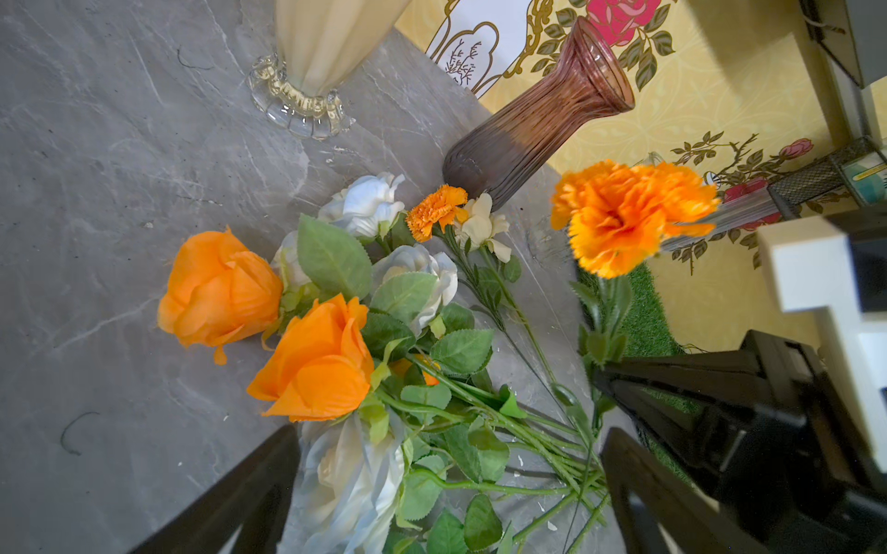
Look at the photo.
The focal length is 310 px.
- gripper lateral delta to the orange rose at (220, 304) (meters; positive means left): 0.125
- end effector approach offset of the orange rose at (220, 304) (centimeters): 8.2
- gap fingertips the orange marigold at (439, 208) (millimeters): 263
